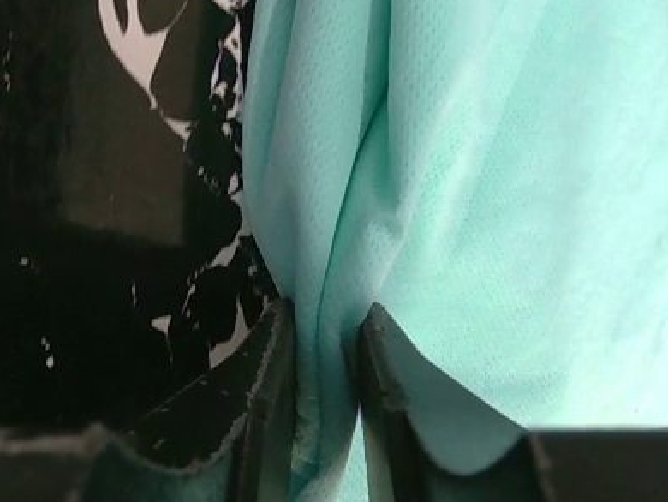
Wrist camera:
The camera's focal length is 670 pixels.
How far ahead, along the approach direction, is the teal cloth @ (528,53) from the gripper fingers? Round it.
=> 7 cm
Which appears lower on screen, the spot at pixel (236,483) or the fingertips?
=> the spot at pixel (236,483)
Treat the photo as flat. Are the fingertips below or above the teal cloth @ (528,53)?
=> below
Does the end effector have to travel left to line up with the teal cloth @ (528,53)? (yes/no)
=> no
